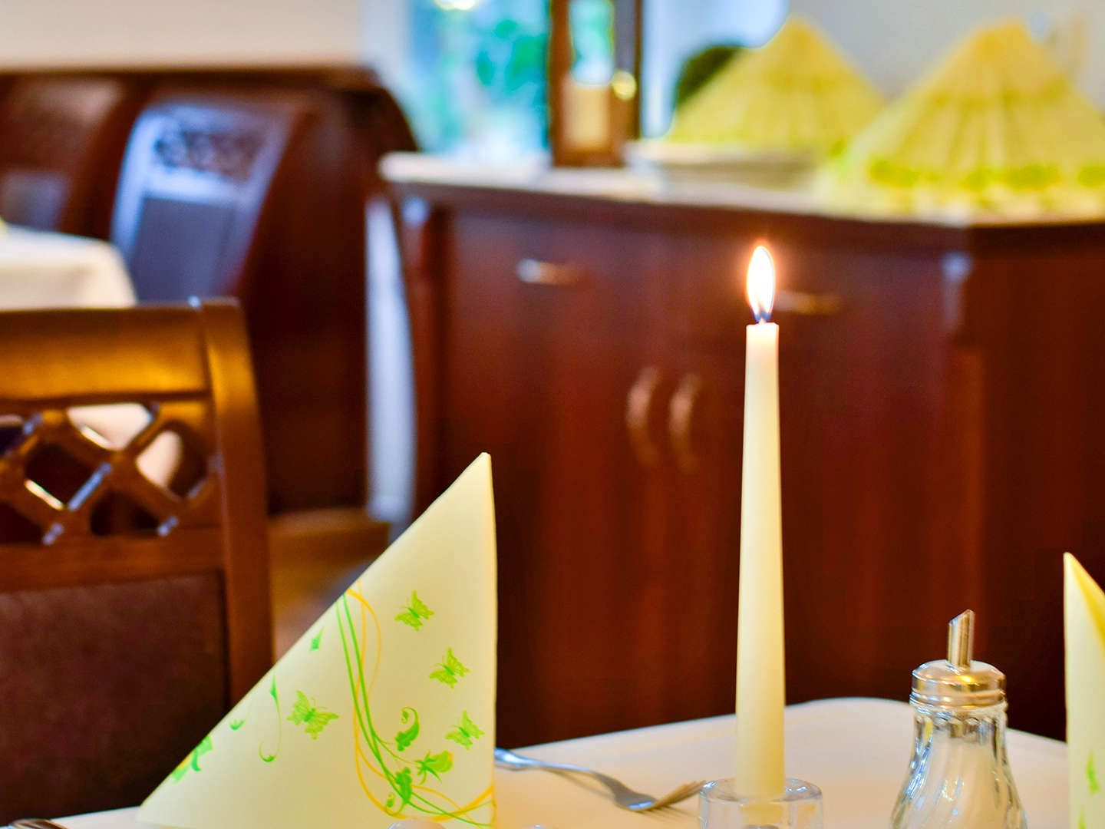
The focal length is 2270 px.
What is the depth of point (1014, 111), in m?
2.194
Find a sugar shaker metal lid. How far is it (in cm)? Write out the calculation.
Pixel: (958, 673)
Edge pixels: (943, 706), (974, 612)
Apparent span = √((974 - 943)² + (706 - 612)²) = 99 px
Actual span ≈ 4.8 cm
Distance from the camera = focal length · actual span / apparent span = 2270 · 4.8 / 99 = 110.1 cm
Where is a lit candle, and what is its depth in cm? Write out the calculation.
Pixel: (760, 556)
Edge pixels: (760, 795), (763, 251)
Apparent span = √((763 - 760)² + (795 - 251)²) = 544 px
Actual span ≈ 25.2 cm
Distance from the camera = focal length · actual span / apparent span = 2270 · 25.2 / 544 = 105.2 cm
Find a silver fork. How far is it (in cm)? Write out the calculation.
Pixel: (605, 779)
Edge pixels: (495, 755), (696, 793)
Apparent span = √((696 - 495)² + (793 - 755)²) = 205 px
Actual span ≈ 10.8 cm
Distance from the camera = focal length · actual span / apparent span = 2270 · 10.8 / 205 = 119.6 cm
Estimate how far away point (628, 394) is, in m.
2.529
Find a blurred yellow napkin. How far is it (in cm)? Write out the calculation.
Pixel: (781, 97)
Edge pixels: (673, 117), (868, 82)
Apparent span = √((868 - 673)² + (117 - 82)²) = 198 px
Actual span ≈ 22.1 cm
Distance from the camera = focal length · actual span / apparent span = 2270 · 22.1 / 198 = 253.4 cm
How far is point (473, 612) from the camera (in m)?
1.164
